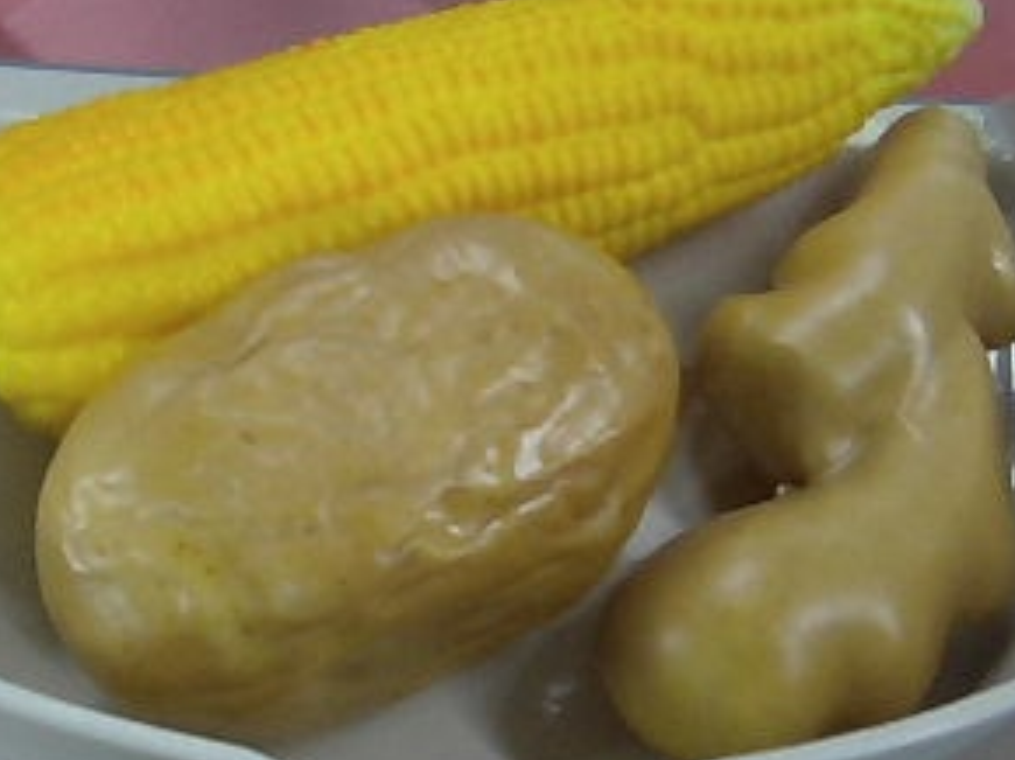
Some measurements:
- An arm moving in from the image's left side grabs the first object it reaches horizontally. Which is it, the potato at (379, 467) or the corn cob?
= the potato
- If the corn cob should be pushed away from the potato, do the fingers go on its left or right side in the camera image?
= left
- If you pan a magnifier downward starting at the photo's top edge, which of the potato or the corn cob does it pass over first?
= the corn cob
